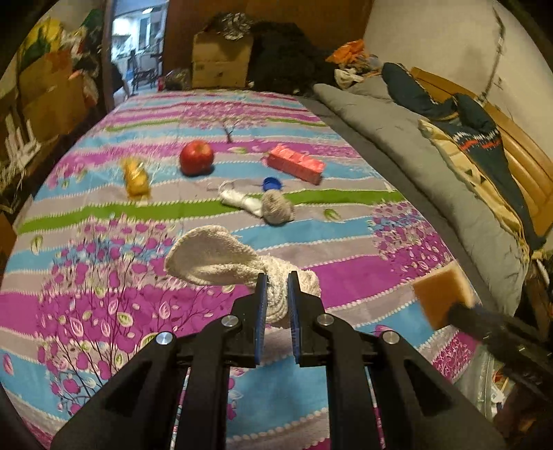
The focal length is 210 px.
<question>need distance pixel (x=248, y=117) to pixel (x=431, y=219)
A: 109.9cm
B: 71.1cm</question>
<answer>B</answer>
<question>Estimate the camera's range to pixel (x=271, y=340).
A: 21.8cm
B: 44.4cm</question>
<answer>A</answer>
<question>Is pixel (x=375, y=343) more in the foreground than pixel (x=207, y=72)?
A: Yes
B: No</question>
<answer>A</answer>
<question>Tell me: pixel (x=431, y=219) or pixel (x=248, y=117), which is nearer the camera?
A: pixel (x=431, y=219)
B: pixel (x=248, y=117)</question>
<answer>A</answer>
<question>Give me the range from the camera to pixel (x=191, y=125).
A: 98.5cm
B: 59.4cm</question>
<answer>B</answer>
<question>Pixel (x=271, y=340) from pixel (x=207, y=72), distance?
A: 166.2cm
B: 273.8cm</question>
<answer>A</answer>
